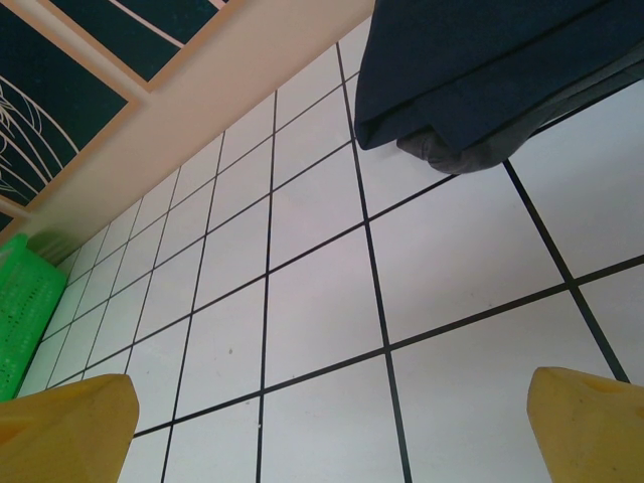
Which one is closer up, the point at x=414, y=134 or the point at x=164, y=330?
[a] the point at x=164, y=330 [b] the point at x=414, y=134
b
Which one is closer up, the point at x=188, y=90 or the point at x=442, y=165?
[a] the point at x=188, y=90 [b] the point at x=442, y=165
b
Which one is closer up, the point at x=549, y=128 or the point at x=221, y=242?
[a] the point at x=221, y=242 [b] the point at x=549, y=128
b
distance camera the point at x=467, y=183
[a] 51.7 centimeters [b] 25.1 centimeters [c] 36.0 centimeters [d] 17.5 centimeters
b
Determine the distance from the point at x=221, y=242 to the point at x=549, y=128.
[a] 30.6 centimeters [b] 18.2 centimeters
a
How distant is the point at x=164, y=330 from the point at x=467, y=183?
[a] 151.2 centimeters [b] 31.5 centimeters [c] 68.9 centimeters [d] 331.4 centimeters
b
